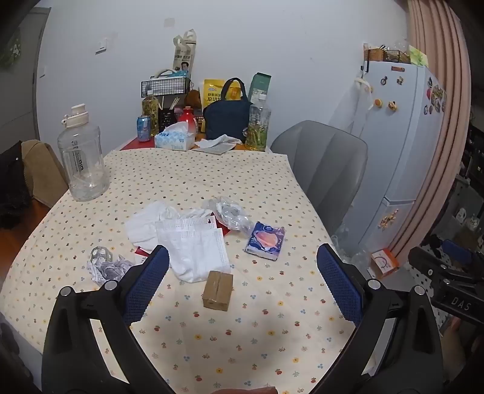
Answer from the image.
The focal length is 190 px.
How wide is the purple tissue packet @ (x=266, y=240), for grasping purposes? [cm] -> Roughly 5.4 cm
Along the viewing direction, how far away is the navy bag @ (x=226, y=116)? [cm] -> Roughly 73.9 cm
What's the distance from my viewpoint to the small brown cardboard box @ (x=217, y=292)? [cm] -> Roughly 20.3 cm
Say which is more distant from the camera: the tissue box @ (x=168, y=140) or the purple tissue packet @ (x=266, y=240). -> The tissue box
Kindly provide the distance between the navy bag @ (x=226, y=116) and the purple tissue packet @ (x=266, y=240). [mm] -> Roughly 601 mm
